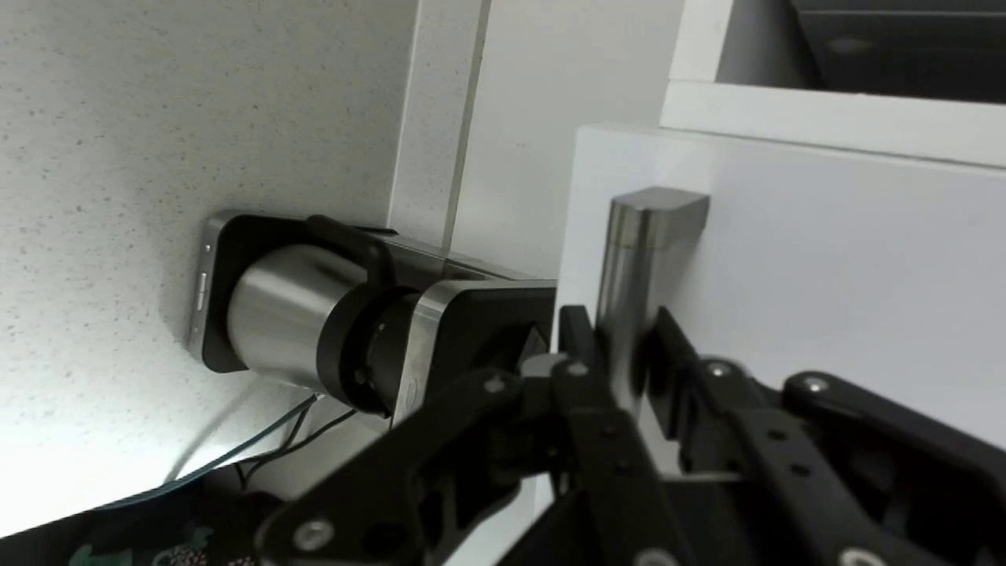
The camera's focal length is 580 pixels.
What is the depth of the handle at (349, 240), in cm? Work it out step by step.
Real span ≈ 10.4 cm
Endpoints: (320, 215), (395, 279)
Apparent span = √((395 - 320)² + (279 - 215)²) = 99 px
Depth = focal length × real span / apparent span = 580 × 10.4 / 99 = 60.9 cm
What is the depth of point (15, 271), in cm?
48.2
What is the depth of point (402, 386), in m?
0.454
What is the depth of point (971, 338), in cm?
18.1
